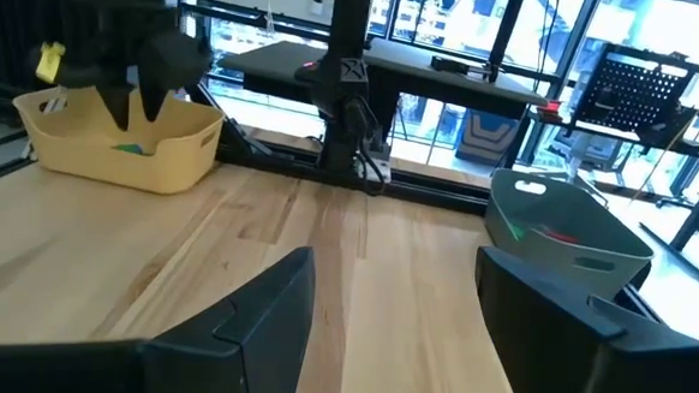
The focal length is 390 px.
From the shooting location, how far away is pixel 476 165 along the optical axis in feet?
10.597

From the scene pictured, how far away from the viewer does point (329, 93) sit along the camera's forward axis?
1.699ft

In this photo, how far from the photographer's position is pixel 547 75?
3.292m

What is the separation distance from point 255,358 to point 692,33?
4169mm

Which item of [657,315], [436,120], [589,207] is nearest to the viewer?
[657,315]

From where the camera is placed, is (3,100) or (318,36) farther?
(318,36)

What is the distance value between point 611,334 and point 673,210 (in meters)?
4.106

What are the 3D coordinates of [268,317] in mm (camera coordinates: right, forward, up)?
(-14, 69, -21)

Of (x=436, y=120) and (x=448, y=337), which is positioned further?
(x=436, y=120)

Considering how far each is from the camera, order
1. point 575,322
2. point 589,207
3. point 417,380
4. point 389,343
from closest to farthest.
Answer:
point 575,322 < point 417,380 < point 389,343 < point 589,207

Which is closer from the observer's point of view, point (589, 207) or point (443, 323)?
point (443, 323)

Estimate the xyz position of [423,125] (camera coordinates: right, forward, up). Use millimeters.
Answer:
(648, 3400, 619)

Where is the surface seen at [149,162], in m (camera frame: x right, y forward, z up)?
(-0.224, 0.444, 0.038)

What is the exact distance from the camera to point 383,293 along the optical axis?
38.9 cm

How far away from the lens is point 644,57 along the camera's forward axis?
5.940ft

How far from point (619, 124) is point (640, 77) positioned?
0.239 meters

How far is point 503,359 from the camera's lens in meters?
0.089

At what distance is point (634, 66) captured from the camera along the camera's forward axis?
1.835m

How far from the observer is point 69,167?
462mm

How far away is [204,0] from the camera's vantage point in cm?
302.2

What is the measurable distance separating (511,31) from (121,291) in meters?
1.279

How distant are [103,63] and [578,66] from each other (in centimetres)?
370.0

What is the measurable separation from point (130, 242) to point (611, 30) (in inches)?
150.67
